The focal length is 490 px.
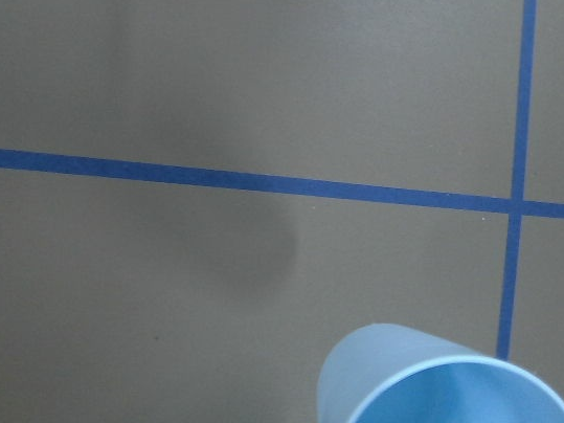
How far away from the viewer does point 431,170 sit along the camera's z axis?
314 millimetres

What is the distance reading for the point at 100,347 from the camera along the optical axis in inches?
10.97

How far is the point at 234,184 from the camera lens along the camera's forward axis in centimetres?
28.9

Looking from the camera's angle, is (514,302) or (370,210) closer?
(370,210)

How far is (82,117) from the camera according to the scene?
26.9 cm

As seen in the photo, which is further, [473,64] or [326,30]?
[473,64]

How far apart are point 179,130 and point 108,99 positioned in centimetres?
4.2

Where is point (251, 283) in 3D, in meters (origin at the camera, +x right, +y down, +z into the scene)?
(-0.018, 0.043, 0.295)

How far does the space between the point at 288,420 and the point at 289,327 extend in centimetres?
5.8

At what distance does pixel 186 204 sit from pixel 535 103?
0.24 metres

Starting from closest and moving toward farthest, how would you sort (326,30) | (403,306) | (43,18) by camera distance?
(43,18), (326,30), (403,306)

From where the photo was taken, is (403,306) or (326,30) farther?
(403,306)

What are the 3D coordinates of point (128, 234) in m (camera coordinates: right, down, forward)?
(-0.087, 0.013, 0.278)

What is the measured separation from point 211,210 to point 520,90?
22.1 cm

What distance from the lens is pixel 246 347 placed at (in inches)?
11.65

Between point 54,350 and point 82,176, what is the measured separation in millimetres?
98

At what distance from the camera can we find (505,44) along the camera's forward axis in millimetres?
319

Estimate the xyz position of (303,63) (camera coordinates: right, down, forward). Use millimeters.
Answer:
(13, -90, 293)

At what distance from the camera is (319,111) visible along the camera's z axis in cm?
29.7

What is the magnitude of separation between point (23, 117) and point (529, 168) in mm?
317

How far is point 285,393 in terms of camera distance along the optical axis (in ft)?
0.99

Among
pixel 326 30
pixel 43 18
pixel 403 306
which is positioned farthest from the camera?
pixel 403 306

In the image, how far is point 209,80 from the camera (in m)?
0.28
